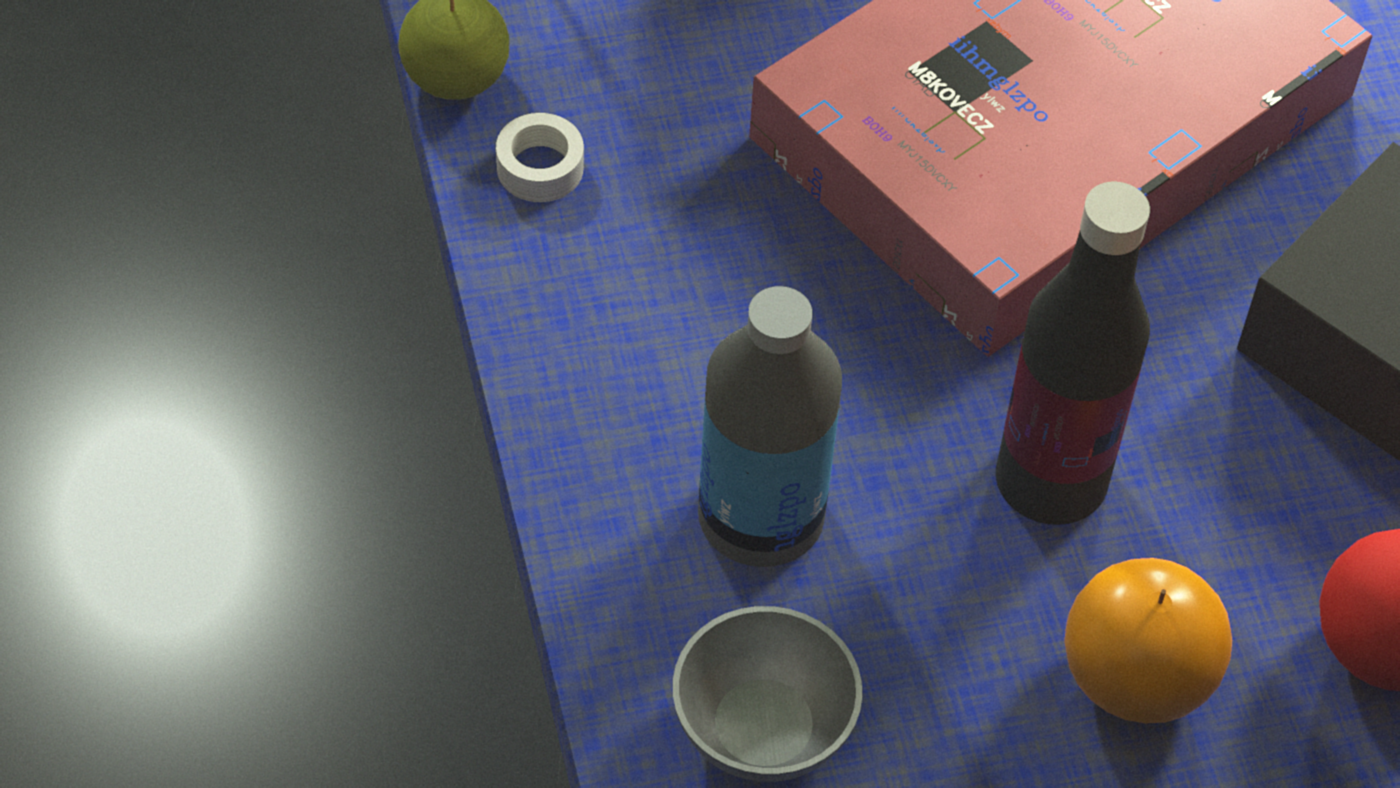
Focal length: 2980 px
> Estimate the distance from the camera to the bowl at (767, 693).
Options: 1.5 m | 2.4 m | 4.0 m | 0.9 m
1.5 m
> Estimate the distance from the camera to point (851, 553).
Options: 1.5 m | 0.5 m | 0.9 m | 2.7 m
1.5 m
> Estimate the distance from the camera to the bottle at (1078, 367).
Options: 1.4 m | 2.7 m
1.4 m
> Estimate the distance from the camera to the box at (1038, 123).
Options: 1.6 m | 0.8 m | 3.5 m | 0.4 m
1.6 m
